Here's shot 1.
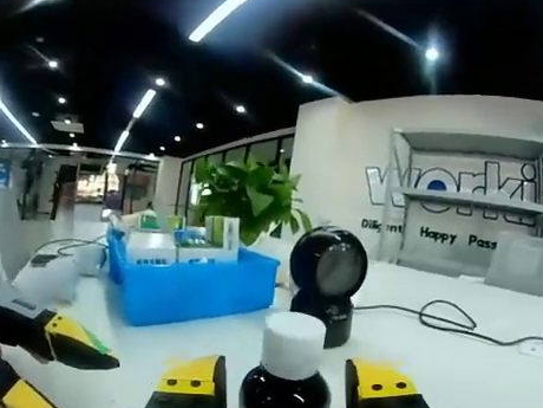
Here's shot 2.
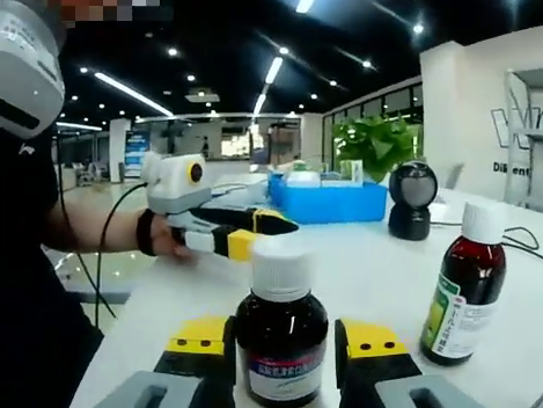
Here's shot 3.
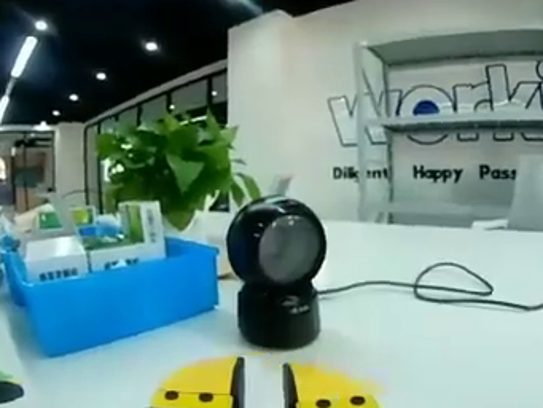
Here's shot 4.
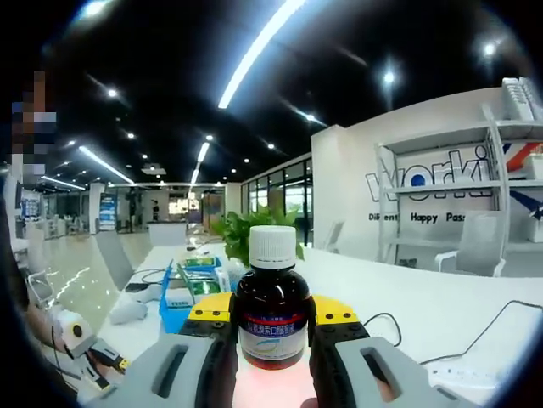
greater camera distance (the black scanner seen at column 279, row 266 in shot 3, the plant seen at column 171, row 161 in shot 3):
the plant
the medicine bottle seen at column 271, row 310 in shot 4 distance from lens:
0.08 m
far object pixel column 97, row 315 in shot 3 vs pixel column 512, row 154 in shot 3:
pixel column 512, row 154 in shot 3
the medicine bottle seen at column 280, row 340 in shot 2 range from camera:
0.09 m
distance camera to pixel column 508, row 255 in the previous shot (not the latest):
0.54 m
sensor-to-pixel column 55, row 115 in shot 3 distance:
5.71 m
